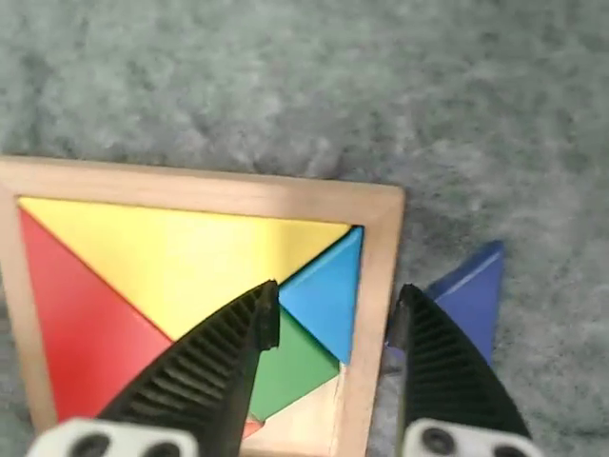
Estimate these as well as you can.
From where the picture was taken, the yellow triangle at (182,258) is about 5.2 inches away.
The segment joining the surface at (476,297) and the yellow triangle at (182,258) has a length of 3.6 inches.
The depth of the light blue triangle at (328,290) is 5.2 inches.
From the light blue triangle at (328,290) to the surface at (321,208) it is 1.0 inches.
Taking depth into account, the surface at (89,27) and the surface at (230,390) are 4.2 inches apart.
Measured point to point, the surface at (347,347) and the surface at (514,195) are 2.7 inches apart.
